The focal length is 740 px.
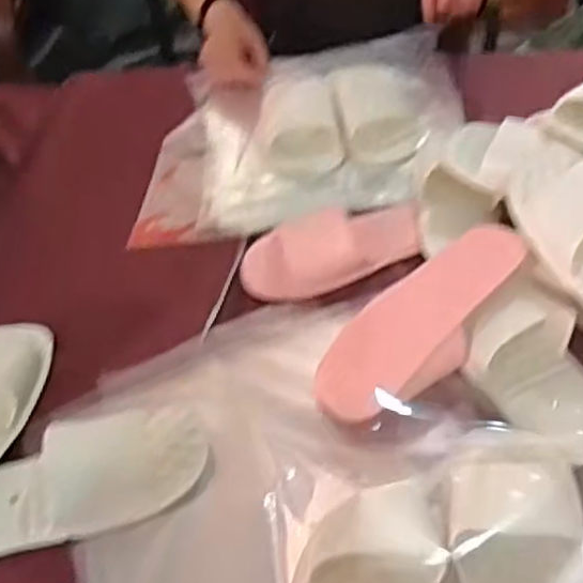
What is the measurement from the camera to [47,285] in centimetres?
84.2

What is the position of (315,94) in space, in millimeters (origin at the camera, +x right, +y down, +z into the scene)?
(32, -232, 926)

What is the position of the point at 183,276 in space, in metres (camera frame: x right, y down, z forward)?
(-0.111, -0.013, 0.815)

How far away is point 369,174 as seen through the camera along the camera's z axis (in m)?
0.912

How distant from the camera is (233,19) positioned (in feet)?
3.426

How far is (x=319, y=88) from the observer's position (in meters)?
0.931

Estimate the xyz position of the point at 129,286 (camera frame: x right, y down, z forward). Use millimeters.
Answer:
(-168, -2, 824)

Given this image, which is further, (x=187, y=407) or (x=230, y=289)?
(x=230, y=289)

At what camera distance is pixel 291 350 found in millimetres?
687

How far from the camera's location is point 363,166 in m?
0.909

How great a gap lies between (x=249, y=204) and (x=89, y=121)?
0.290 metres

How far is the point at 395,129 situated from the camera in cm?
90.4

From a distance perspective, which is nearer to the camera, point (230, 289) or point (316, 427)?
point (316, 427)

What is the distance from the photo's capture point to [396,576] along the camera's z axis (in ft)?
1.606

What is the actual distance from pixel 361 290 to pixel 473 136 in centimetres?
20.7

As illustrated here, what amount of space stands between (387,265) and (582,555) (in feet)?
1.176

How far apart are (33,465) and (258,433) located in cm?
18.4

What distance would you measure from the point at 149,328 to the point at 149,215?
0.531 feet

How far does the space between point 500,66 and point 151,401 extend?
71.0 cm

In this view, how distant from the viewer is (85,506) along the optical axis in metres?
0.593
